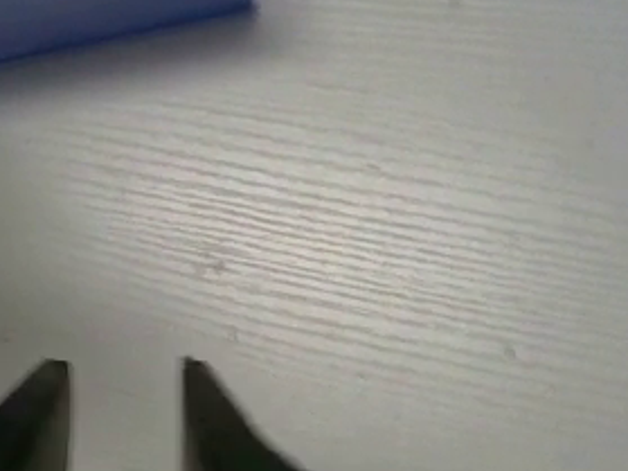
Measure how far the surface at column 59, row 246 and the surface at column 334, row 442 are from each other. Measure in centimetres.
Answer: 10.9 centimetres
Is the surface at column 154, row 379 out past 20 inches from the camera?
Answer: no
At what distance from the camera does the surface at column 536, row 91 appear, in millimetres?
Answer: 283 millimetres
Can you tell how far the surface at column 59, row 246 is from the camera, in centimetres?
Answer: 28.5 centimetres
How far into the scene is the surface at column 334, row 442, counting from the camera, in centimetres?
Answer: 26.6 centimetres
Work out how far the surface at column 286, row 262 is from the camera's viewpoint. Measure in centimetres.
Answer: 27.8 centimetres
